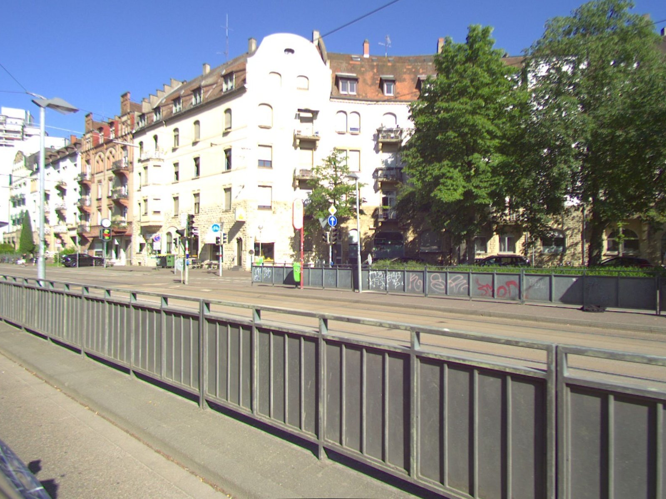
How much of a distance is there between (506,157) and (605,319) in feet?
56.0

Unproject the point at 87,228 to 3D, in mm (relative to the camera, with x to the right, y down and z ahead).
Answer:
(-33601, -2833, 56554)

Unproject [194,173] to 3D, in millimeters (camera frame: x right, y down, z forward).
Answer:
(-13524, -7262, 40475)

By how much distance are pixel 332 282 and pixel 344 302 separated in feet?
9.27

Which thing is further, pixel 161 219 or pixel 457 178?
pixel 161 219

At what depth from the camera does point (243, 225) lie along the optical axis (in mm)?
34993

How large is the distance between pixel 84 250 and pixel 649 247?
64.0 meters

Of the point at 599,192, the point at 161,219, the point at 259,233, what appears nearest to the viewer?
the point at 599,192

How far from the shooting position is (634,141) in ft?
51.9

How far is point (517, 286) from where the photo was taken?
1118cm

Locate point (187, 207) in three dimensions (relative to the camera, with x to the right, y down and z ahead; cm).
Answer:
(-1440, -402, 4086)

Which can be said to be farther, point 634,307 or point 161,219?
point 161,219

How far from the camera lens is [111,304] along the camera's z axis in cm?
1245

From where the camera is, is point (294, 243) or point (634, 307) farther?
point (294, 243)

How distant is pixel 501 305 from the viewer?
1123 cm

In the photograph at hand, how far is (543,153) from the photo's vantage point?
20170 mm

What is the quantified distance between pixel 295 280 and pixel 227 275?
57.4 feet

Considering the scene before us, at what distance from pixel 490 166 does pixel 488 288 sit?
11192mm

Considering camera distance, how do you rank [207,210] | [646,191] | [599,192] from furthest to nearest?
1. [207,210]
2. [599,192]
3. [646,191]

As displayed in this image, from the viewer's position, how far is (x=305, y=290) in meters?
16.3

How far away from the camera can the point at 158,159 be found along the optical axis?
143ft

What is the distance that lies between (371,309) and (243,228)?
2533 centimetres

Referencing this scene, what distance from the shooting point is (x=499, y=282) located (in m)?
11.4
